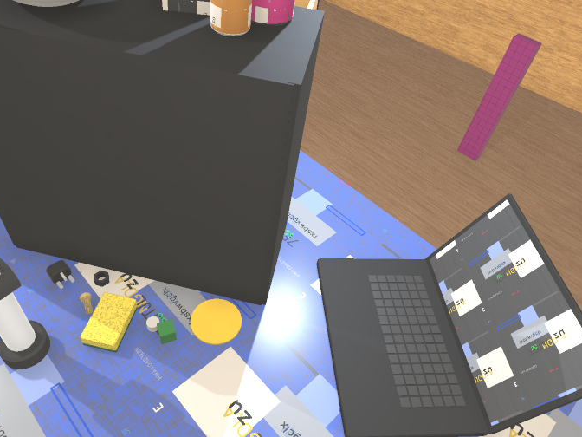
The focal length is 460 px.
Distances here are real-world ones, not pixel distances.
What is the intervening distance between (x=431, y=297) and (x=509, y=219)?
206 millimetres

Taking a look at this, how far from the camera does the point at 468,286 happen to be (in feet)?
2.861

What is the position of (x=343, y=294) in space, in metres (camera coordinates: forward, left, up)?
(0.897, -0.101, -0.147)

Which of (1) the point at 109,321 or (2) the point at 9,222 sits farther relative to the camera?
(2) the point at 9,222

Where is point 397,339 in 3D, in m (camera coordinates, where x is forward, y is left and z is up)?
(0.844, -0.192, -0.219)

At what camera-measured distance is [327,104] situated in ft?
9.263

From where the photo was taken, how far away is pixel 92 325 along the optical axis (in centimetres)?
76.5

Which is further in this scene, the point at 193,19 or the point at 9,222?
the point at 9,222

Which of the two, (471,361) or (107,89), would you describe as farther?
(471,361)

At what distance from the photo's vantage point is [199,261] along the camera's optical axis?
80.5cm

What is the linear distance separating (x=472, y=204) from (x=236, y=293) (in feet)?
5.979

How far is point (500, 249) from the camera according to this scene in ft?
2.752

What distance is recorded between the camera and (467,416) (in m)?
0.764

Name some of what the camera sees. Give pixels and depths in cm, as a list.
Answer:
- cube (166,331): 77.6 cm
- plug (59,273): 82.5 cm
- laptop (459,335): 85.4 cm
- nut (101,275): 86.0 cm

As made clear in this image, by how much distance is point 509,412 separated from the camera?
28.85 inches

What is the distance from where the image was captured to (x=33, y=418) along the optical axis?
2.227ft

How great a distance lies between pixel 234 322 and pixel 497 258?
0.485 metres

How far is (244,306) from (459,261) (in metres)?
0.424
